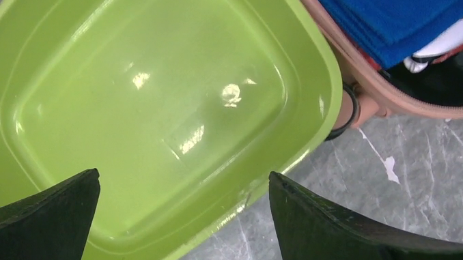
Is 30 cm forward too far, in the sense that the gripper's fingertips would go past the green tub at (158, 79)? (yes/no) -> Yes.
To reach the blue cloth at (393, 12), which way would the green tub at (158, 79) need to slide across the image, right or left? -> Right.
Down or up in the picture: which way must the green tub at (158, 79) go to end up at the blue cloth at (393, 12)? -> Up.
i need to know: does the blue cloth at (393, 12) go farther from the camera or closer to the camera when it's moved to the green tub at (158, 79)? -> Farther.
